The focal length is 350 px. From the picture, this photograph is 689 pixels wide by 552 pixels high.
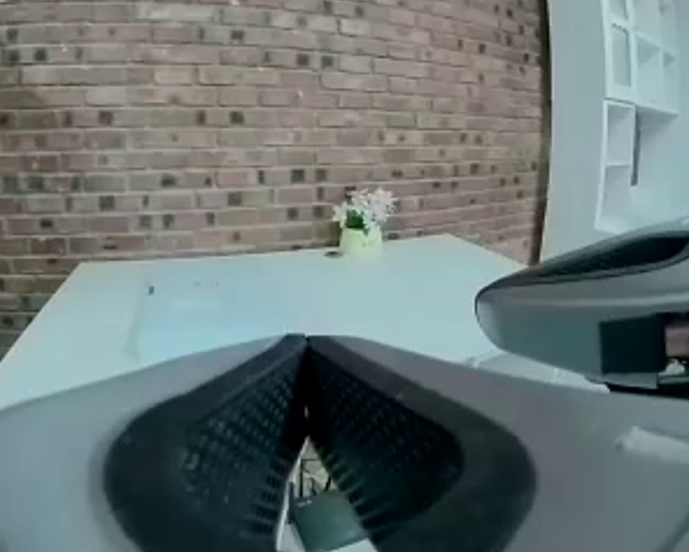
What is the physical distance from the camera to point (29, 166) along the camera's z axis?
0.67 meters

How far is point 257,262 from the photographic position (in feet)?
3.15

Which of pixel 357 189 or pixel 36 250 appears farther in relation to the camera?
pixel 357 189

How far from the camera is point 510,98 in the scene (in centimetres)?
126.9

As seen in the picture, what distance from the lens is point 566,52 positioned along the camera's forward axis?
116.8 centimetres

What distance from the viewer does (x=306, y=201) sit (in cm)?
103.9

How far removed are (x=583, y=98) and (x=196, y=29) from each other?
146.9 centimetres

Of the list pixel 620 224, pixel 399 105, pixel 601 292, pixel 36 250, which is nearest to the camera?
pixel 601 292

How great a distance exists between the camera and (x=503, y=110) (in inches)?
50.04

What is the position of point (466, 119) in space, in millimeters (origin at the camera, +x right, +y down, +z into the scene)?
(473, -557, 1200)

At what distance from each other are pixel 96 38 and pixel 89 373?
797 millimetres

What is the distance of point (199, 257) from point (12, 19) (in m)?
0.84

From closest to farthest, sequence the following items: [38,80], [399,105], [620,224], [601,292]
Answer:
[601,292], [38,80], [399,105], [620,224]

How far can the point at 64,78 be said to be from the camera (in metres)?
0.62

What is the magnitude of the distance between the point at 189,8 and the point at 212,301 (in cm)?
76.1

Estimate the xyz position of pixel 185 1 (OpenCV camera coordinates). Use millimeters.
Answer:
(-417, -704, 669)

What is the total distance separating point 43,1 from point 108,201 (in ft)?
1.90

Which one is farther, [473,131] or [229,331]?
[473,131]

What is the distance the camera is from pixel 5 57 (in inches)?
20.84

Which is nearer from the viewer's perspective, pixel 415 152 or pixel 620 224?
pixel 415 152

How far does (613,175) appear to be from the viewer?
52.93 inches

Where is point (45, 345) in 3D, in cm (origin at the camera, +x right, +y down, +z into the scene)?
(-49.4, 15.2, 49.5)

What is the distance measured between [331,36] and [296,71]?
163 millimetres
